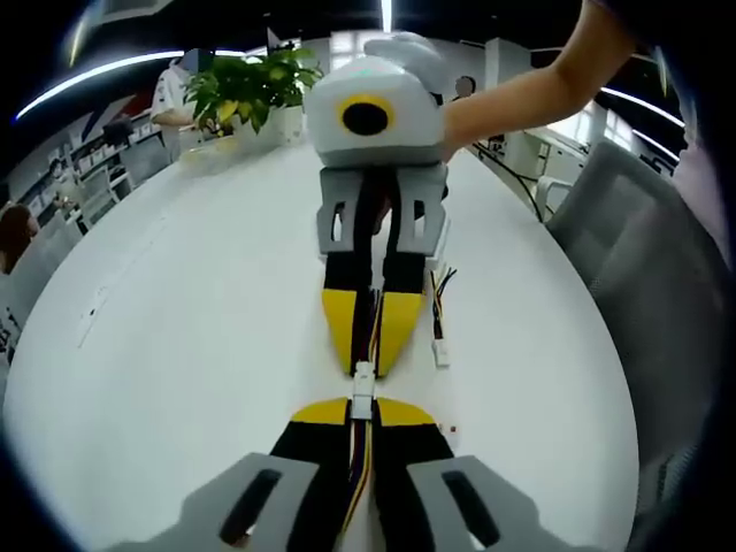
- Which object, the spot at pixel (206, 212) or the spot at pixel (204, 263), has more distance to the camera? Reply in plain English.
- That's the spot at pixel (206, 212).
- I'd like to know the distance between the spot at pixel (566, 225) and the spot at pixel (513, 145). Report lengths in inches. Reply in plain English.
- I get 148.0 in.
- Please tell me whether the spot at pixel (453, 361) or the spot at pixel (566, 225) is farther from the camera. Reply in plain English.
- The spot at pixel (566, 225) is farther.
- Out of the spot at pixel (513, 145) and the spot at pixel (216, 238), which one is the farther away? Reply in plain English.
- I'd go with the spot at pixel (513, 145).
